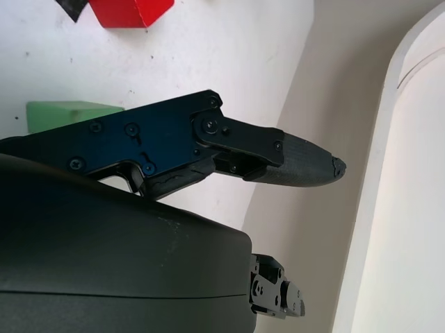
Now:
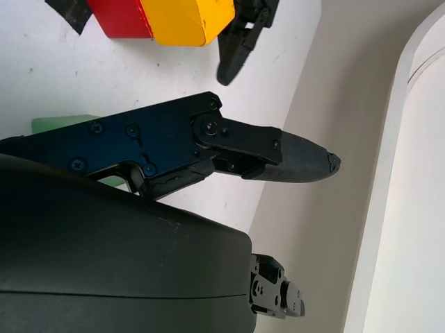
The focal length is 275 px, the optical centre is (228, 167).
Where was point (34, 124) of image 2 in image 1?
[29, 108]
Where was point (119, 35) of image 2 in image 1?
[113, 24]
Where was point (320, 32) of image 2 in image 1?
[314, 36]
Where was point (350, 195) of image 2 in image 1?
[341, 195]
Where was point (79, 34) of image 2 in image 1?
[75, 21]
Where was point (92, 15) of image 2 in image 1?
[88, 4]
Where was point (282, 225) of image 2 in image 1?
[274, 224]
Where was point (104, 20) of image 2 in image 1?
[99, 9]
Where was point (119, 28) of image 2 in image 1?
[113, 18]
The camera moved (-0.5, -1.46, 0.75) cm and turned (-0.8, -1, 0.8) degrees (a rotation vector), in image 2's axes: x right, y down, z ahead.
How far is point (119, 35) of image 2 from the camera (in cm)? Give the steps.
In image 1: (113, 24)
Lens distortion: small
With the camera's turn undone = (113, 24) rotated by (0.8, 1, -0.8) degrees = (116, 22)
Shift in y = 22 - 35 = -13 px
Pixels from centre = 22 - 167 = -145 px
Depth = (focal length * move down - pixels from centre * move ahead) / shift = (275 * (-1.46) - (-145) * 0.75) / (-13) = (-401.5 - (-108.75)) / (-13) = -292.75 / (-13) = 22.5 cm
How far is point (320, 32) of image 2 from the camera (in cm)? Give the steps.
In image 1: (314, 36)
Lens distortion: small
With the camera's turn undone = (314, 36) rotated by (0.8, 1, -0.8) degrees = (318, 29)
Shift in y = 29 - 32 = -3 px, too small to triangulate
Depth by eye ~ 85.1 cm
